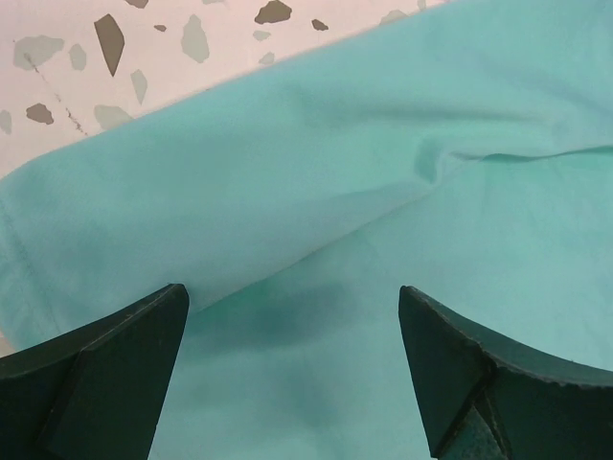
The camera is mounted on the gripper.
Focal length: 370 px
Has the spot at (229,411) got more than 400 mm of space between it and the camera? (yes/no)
no
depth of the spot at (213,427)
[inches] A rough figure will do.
8 in
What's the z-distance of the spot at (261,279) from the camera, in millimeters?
192 mm
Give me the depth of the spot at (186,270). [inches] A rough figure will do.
7 in
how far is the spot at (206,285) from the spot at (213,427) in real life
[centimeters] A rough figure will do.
7 cm
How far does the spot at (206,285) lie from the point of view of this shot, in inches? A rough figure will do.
7 in
